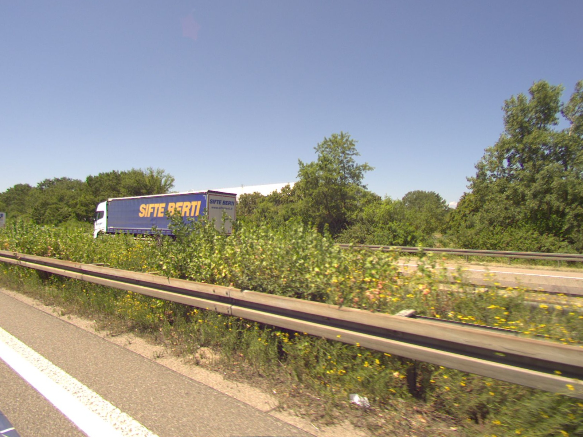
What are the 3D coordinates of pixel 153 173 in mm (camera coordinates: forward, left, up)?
(71484, 27934, 8886)

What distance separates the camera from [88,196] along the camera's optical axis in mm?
67232

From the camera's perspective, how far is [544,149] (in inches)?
921

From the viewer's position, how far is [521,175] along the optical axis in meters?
24.7

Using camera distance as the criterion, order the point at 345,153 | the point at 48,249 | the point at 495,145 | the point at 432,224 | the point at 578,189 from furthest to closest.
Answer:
the point at 345,153 → the point at 432,224 → the point at 495,145 → the point at 578,189 → the point at 48,249

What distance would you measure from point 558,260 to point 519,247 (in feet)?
5.93

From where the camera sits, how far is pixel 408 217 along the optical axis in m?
26.2

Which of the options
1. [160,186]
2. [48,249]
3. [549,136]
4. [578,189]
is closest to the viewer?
[48,249]

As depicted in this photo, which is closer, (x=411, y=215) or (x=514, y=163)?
(x=514, y=163)

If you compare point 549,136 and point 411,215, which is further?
point 411,215

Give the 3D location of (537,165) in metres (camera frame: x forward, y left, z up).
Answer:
(22.30, -14.32, 3.00)

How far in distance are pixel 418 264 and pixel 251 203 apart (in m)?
19.6

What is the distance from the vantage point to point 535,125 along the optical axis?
75.9 ft

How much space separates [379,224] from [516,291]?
24.0 m

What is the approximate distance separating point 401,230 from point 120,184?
67672mm

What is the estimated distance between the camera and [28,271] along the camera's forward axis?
28.9ft

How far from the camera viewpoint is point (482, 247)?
22.5 metres

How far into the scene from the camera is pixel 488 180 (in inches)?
982

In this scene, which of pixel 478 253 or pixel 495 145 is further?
pixel 495 145

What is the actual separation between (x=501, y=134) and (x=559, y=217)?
5.91 meters

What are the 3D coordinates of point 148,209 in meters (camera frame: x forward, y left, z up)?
(27.10, 10.99, 0.65)

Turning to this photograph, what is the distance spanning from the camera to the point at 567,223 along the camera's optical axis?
21352 millimetres

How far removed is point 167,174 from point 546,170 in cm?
6698
